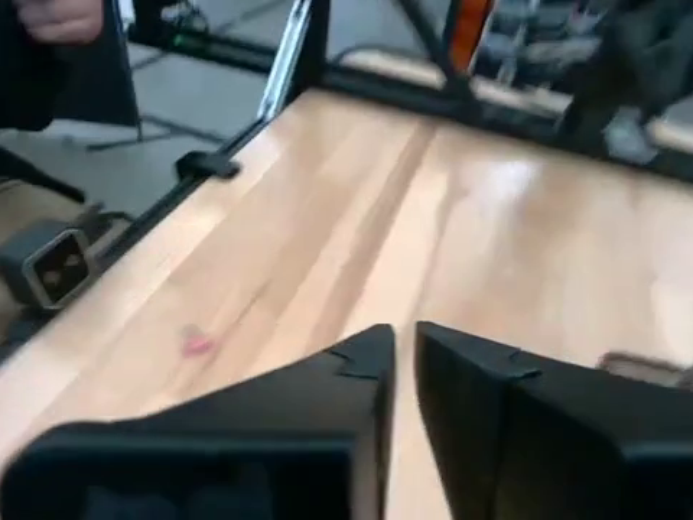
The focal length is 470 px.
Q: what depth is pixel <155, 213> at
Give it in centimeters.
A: 40.7 centimeters.
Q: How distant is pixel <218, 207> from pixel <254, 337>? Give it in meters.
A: Best guess: 0.149 meters.
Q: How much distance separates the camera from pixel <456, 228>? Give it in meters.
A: It's roughly 0.435 meters from the lens.
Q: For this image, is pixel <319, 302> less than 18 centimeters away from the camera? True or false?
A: false
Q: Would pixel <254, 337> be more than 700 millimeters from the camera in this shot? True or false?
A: false
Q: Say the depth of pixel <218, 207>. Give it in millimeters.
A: It's 422 millimeters away.
